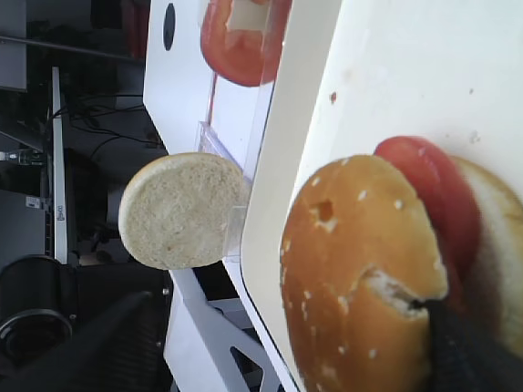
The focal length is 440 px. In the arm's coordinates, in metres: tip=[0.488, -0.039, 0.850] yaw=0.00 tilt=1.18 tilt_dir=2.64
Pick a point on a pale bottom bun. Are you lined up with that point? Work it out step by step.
Pale bottom bun: pixel (507, 264)
Where the gripper would land if lowered straight down: (310, 325)
Error right in the image ~ 0.018 m
Error up in the image ~ 0.017 m
Image right, in the arm's axes = (cos(yaw), sin(yaw)) = (cos(0.00), sin(0.00)) = (1.000, 0.000)
Image up, in the arm's axes = (-sin(yaw), cos(yaw)) = (0.000, 1.000)
Move = error right * image right + error up * image up = 0.018 * (1.000, 0.000) + 0.017 * (0.000, 1.000) = (0.018, 0.017) m
Goal = tip + move = (0.488, -0.039) + (0.018, 0.017) = (0.506, -0.022) m
Length of the move = sqrt(0.018**2 + 0.017**2) = 0.025 m
Lined up (within 0.02 m)? 0.025 >= 0.02, so no
